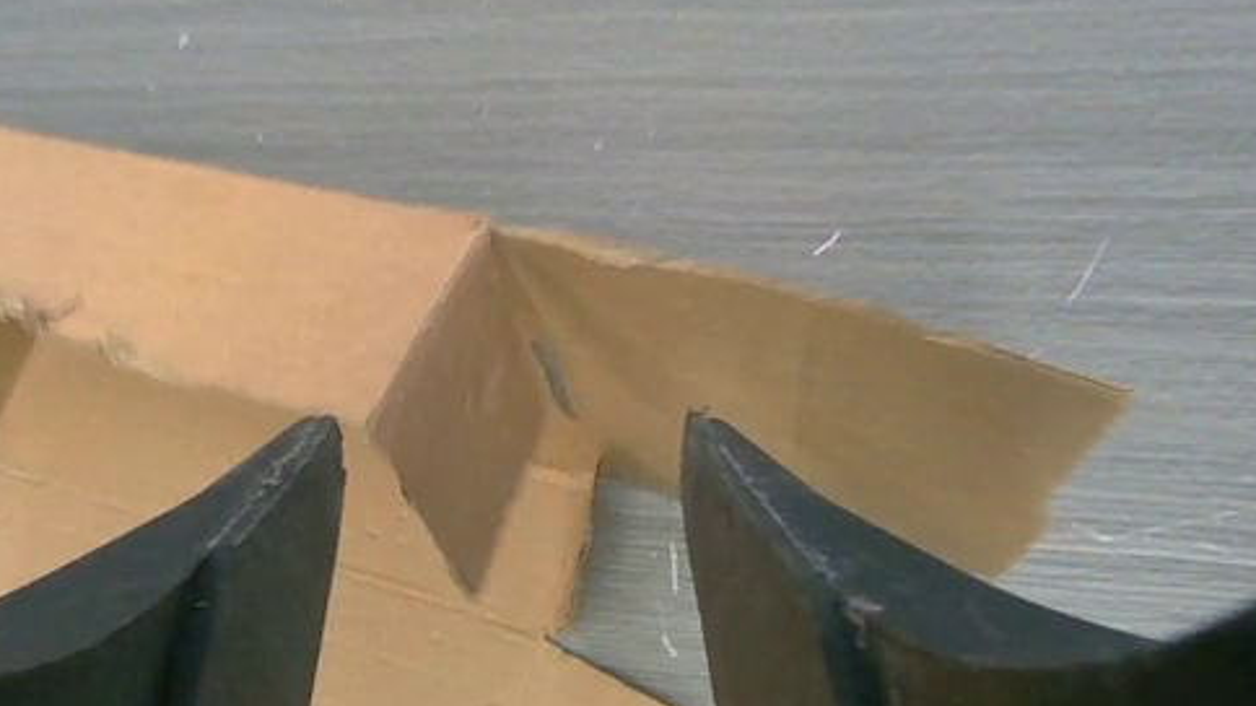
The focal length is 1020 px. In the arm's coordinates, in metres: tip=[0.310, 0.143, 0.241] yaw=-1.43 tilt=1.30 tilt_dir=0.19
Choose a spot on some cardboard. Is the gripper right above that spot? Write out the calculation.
Cardboard: pixel (107, 323)
Going straight down, the gripper lands at: (637, 624)
Gap right in the image ≈ -0.093 m
Gap up in the image ≈ 0.041 m
Image right, in the arm's axes = (cos(yaw), sin(yaw)) = (cos(-1.43), sin(-1.43)) = (0.140, -0.990)
Image up, in the arm's axes = (-sin(yaw), cos(yaw)) = (0.990, 0.140)
Move = gap right × image right + gap up × image up = -0.093 × (0.140, -0.990) + 0.041 × (0.990, 0.140) = (0.028, 0.098) m
Goal = tip + move = (0.310, 0.143) + (0.028, 0.098) = (0.338, 0.241) m
Length of the move = √(0.028² + 0.098²) = 0.102 m
Lined up (within 0.02 m)? 0.102 ≥ 0.02, so no
